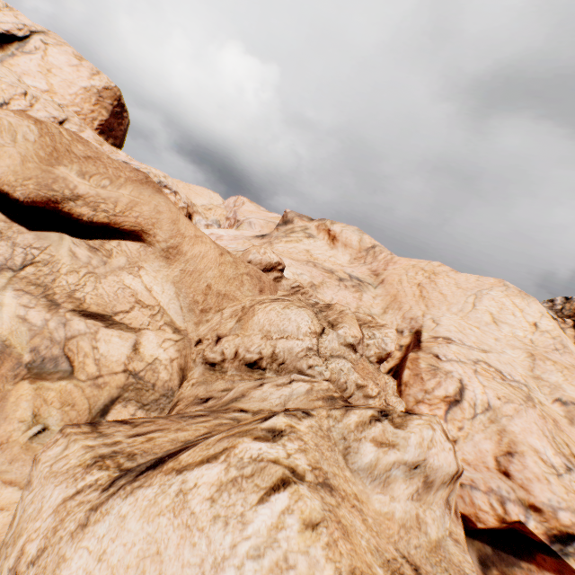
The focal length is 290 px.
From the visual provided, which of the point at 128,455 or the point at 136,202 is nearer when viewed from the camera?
the point at 128,455

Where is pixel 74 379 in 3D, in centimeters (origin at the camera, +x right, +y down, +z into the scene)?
(-607, 262, 817)

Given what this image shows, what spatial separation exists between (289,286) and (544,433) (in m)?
13.9

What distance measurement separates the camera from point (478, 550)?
12031 millimetres

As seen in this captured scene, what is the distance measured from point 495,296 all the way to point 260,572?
73.7ft

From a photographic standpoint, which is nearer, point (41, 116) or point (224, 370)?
point (224, 370)

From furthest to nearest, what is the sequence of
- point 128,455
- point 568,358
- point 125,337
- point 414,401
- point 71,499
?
point 568,358, point 414,401, point 125,337, point 128,455, point 71,499

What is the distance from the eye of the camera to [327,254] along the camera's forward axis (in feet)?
105

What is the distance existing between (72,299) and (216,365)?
524 centimetres

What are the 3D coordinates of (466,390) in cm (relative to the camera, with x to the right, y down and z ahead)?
(817, 469, 1311)

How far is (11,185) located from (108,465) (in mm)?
10109

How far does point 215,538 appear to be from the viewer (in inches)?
114

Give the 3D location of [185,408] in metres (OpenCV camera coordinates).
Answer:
(-3.24, 3.84, 9.14)

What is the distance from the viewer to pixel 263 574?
259 cm

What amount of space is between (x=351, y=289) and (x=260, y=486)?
22.4 meters

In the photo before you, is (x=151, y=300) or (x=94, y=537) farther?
(x=151, y=300)

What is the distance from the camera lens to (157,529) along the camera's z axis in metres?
3.21

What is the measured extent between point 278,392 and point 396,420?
342cm

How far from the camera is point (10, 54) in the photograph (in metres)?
57.6

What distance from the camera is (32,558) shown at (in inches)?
150

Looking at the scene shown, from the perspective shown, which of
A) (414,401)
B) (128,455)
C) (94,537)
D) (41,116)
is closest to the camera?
(94,537)

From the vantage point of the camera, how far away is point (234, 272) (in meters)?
13.7

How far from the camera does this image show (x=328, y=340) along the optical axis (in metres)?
11.4
